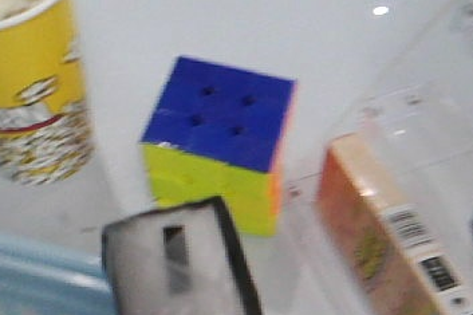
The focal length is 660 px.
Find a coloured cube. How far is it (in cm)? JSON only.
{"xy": [215, 130], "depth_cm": 43.1}
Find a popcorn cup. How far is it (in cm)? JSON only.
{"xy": [12, 70], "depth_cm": 40.3}
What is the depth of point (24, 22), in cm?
37.4
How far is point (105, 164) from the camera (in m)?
0.532
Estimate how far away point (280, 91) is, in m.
0.451
